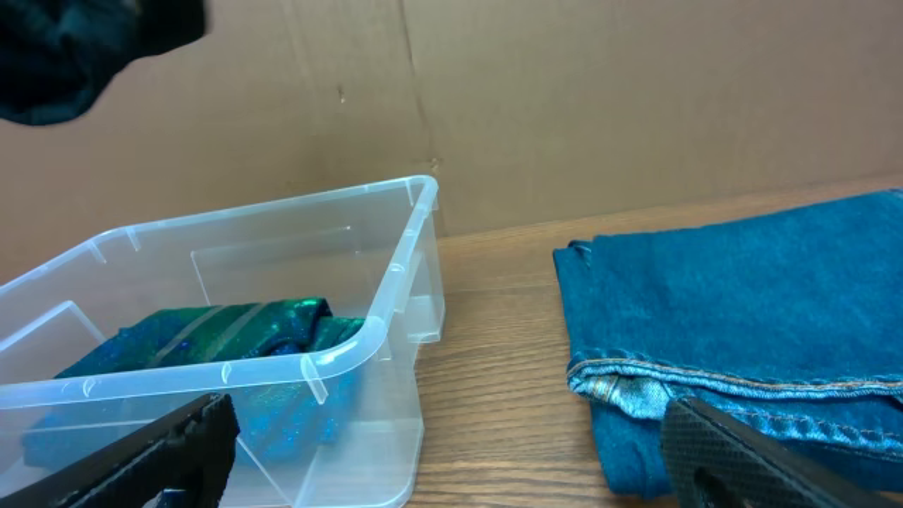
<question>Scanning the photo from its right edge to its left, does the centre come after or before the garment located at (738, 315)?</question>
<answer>After.</answer>
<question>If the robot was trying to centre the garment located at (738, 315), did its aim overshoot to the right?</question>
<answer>No.</answer>
